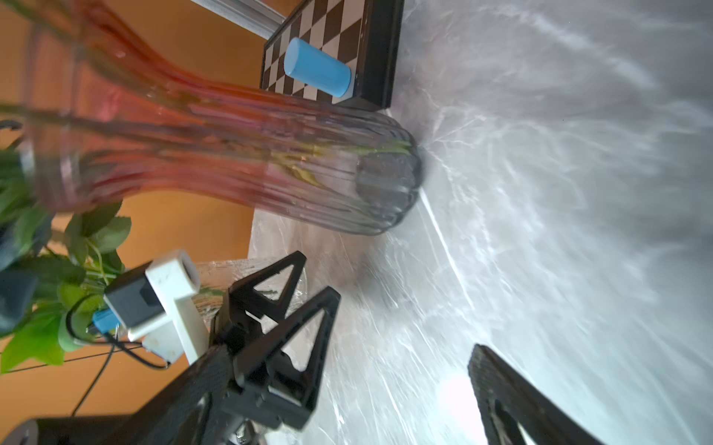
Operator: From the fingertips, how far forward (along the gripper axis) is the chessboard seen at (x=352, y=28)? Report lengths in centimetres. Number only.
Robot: 23.5
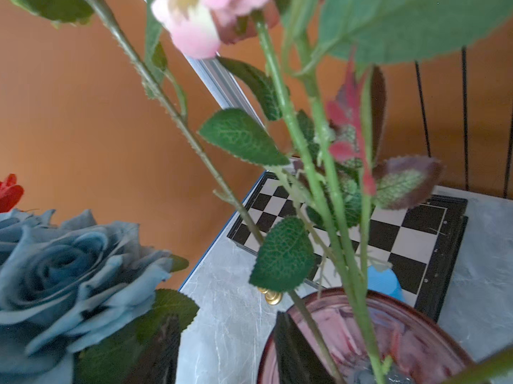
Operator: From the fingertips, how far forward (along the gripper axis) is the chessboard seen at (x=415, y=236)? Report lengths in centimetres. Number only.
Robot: 17.0
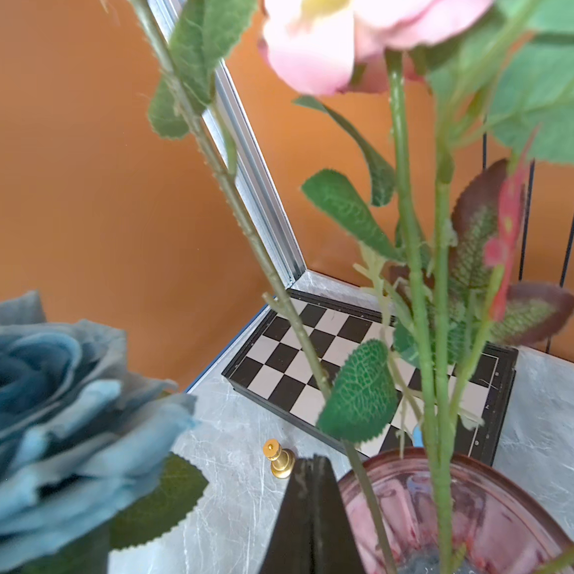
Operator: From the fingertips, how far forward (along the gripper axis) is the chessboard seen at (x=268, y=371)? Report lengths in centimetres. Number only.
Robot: 27.0
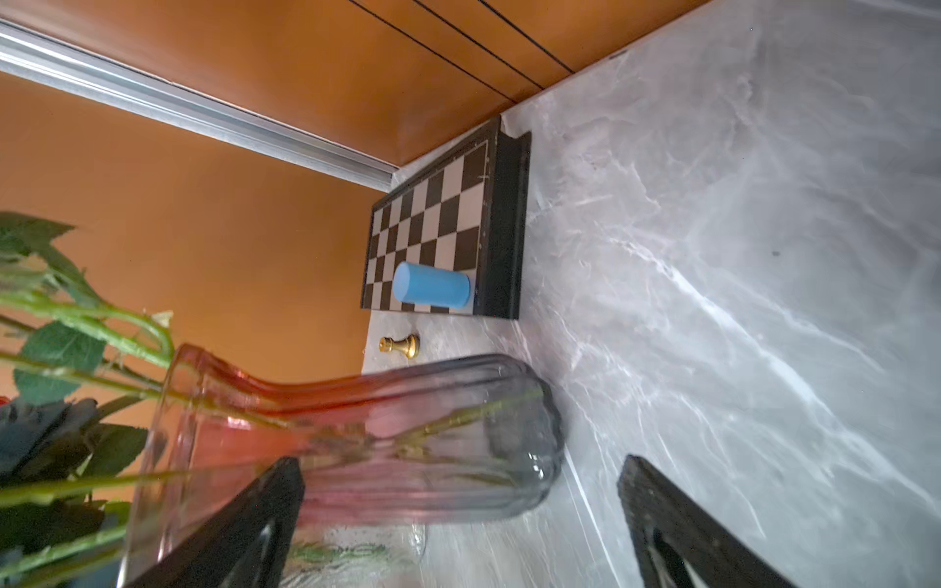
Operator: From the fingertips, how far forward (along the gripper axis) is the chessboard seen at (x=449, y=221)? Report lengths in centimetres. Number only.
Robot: 25.2
